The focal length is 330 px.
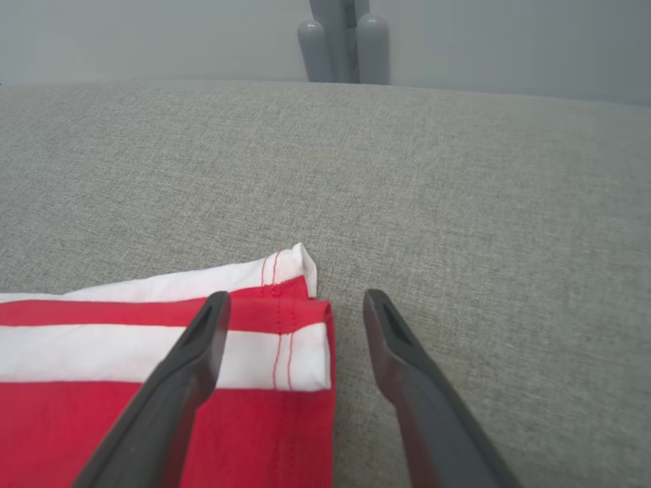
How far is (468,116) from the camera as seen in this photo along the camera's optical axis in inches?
7.91

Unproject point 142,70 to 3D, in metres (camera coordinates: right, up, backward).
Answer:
(-0.315, 0.300, -0.538)

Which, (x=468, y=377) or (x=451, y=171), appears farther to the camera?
(x=451, y=171)

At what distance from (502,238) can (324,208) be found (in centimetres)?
8.5

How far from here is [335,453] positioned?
12.2 centimetres

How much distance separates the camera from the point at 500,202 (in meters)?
0.170

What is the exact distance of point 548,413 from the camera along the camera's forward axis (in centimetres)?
12.4

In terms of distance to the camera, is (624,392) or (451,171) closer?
(624,392)

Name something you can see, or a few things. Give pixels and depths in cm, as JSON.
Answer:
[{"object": "grey post", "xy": [343, 41], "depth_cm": 40.4}]

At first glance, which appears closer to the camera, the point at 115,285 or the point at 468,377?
the point at 468,377

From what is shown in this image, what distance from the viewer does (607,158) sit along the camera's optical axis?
0.583ft

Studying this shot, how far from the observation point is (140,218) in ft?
0.627

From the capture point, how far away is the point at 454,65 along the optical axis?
38.9cm

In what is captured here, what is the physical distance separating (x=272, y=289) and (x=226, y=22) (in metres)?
0.425

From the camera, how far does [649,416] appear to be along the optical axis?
0.393 ft

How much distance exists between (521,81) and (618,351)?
0.346 meters

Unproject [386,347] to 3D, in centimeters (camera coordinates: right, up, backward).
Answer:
(1.5, -2.6, -8.5)

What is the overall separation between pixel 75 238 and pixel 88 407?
0.377 ft
